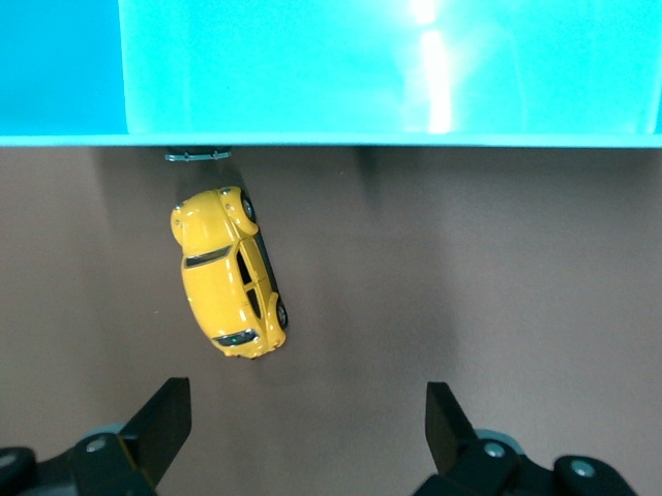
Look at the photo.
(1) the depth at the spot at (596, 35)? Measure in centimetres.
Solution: That's 20.6 cm.
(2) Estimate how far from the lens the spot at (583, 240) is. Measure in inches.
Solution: The camera is 8.8 in from the spot at (583, 240).
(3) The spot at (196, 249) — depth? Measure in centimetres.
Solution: It's about 23.1 cm away.
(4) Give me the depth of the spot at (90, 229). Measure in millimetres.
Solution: That's 267 mm.
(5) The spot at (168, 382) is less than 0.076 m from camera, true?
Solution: no
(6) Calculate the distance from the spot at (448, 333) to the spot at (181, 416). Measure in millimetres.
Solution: Roughly 161 mm.
